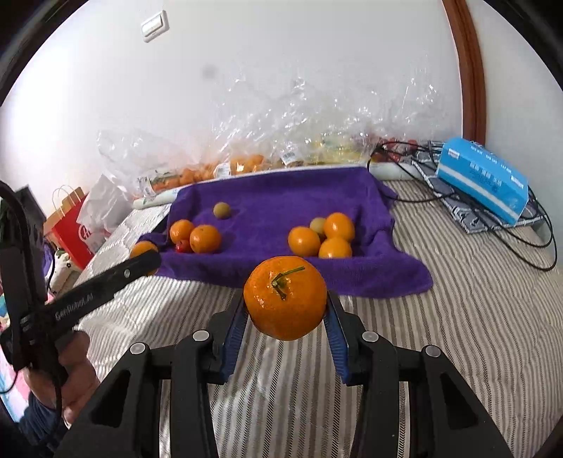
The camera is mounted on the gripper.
Query: i need the depth for point (316, 76)
Tell me briefly.
Result: It's 38.8 centimetres away.
Query: Can you tell me which is farther away, point (349, 314) or point (107, 194)? Tell me briefly.
Result: I think point (107, 194).
Query: Less than 10 centimetres from the camera: is that where point (399, 193) is? Answer yes or no.
Result: no
Query: quick q: point (421, 303) under 9 centimetres from the cam? Answer yes or no.
Result: no
Query: Between point (226, 298) and point (251, 81), what's closest to the camera? Tell me briefly.
Result: I'd say point (226, 298).
Query: Could you work out the distance between point (399, 193) and point (316, 76)? Tell me briefly.
Result: Close to 32.8 centimetres.
Query: Compute the norm of the vector from point (107, 194) to point (251, 81). Tell me briefly.
Result: I get 53.6 centimetres.
Query: Measure point (421, 303) to point (226, 298), straight line. Tell me briefly.
Result: Around 19.5 centimetres, point to point.
